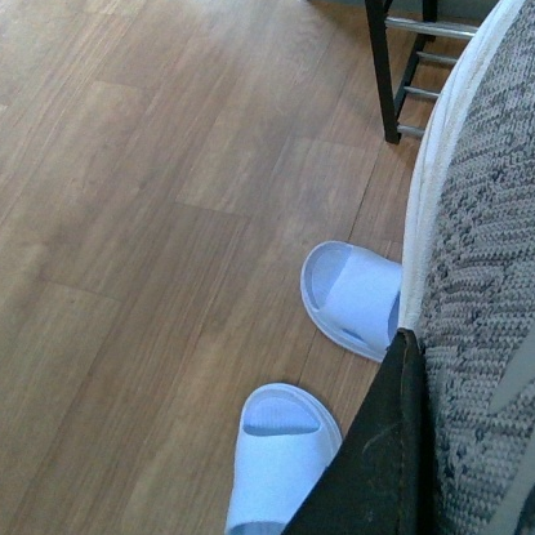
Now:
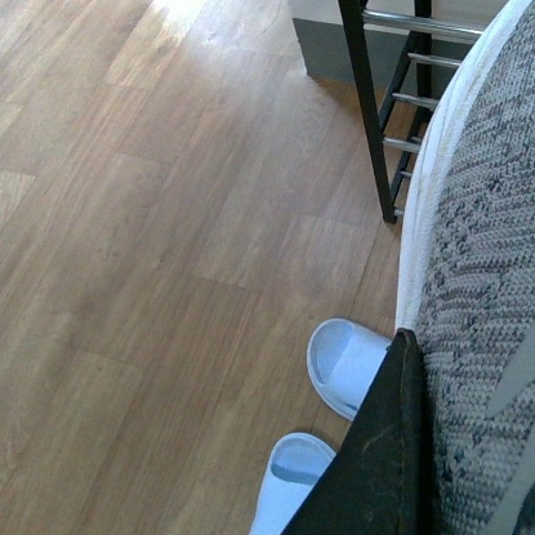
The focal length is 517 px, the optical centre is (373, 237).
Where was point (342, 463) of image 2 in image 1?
on the gripper
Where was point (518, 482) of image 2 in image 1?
on the gripper
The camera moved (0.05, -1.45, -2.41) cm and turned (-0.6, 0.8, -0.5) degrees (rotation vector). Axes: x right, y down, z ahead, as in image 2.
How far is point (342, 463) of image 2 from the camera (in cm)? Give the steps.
In image 1: it moves with the camera, so can't triangulate
Depth ≈ 6.5 cm
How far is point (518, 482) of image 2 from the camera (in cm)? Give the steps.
In image 1: it moves with the camera, so can't triangulate
Depth ≈ 6.2 cm
